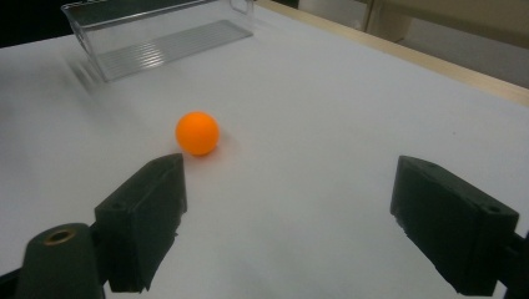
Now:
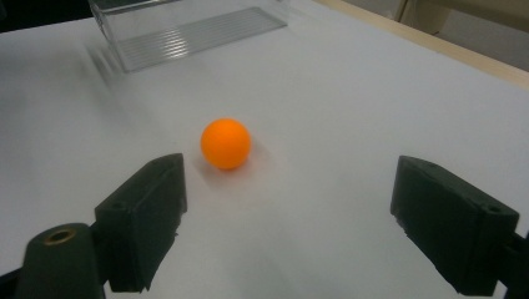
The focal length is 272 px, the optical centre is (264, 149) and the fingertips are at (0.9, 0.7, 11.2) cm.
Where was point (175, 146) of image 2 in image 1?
[156, 141]
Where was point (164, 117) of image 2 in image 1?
[144, 117]
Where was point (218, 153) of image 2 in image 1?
[192, 143]
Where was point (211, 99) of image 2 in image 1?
[186, 100]
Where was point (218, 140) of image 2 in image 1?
[191, 130]
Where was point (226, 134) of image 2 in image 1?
[197, 125]
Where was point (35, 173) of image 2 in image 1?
[31, 172]
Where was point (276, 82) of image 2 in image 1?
[244, 84]
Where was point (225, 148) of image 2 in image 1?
[197, 137]
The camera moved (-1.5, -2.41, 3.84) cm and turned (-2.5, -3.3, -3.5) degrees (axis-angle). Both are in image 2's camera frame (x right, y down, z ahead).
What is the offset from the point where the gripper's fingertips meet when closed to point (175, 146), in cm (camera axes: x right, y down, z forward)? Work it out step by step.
Match in image 1: (156, 141)
Lens distortion: small
Without the rotation = (156, 141) rotated by (2.5, 3.3, 3.5) degrees = (175, 123)
Shift in y = 123 - 146 = -23 px
Pixels from centre = 123 - 149 = -26 px
Depth = (focal length * move down - pixels from centre * move ahead) / shift = (272 * (-2.41) - (-26) * 3.84) / (-23) = (-655.52 - (-99.84)) / (-23) = -555.68 / (-23) = 24.2 cm
Right of the camera = (x - centre x) * depth / focal length = (175 - 264) * 24.2 / 272 = -7.9 cm
Down from the camera = (y - centre y) * depth / focal length = (146 - 149) * 24.2 / 272 = -0.3 cm
From the fingertips = (right, down, depth) - fingertips = (-7.9, -0.3, 24.2) - (0.9, 0.7, 11.2) = (-8.8, -1.0, 13.0) cm
Between the fingers? no
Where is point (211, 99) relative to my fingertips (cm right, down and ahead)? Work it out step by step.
Match in image 1: (186, 100)
Lens distortion: small, but there's too little parallax to triangulate reliably
Depth ≈ 29.6 cm
Right of the camera = (x - centre x) * depth / focal length = (211 - 264) * 29.6 / 272 = -5.8 cm
Down from the camera = (y - centre y) * depth / focal length = (99 - 149) * 29.6 / 272 = -5.4 cm
From the fingertips = (right, down, depth) - fingertips = (-5.8, -5.4, 29.6) - (0.9, 0.7, 11.2) = (-6.7, -6.1, 18.4) cm
Between the fingers? no
